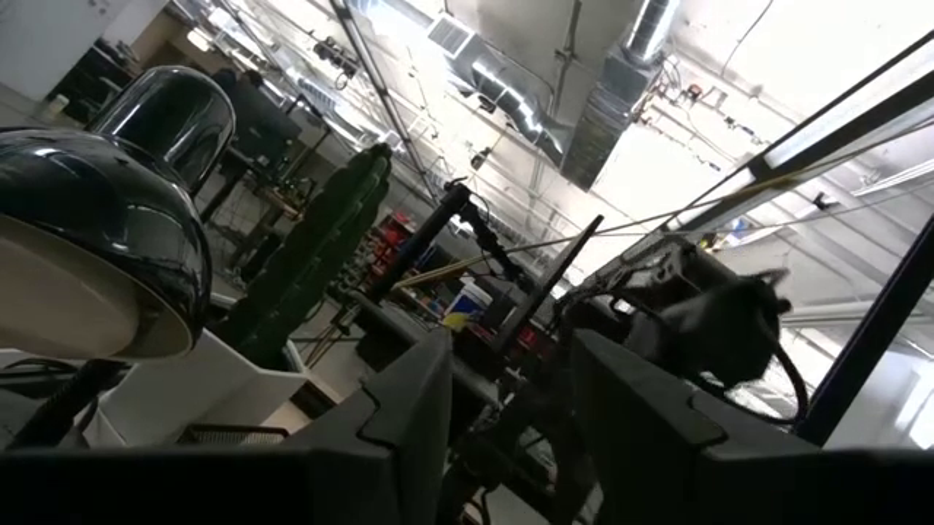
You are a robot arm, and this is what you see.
Which direction of camera yaw, right or left, would bring the cactus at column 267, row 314 closer to the middle of the image?
left
If they were exactly equal in size, which would fill less of the frame: the desk lamp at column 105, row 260 or the cactus?
the cactus
Is there more horizontal room between the cactus and the left edge of the photo than between it and the right edge?
no
If the camera pans left, does the desk lamp leave the frame earlier or later than whatever is at the centre right now?
later
Advising a photographer using on-camera flash on two matching objects: which risks being underexposed, the desk lamp or the cactus?
the cactus
For someone behind the camera facing the same way, is the desk lamp on their left-hand side?
yes
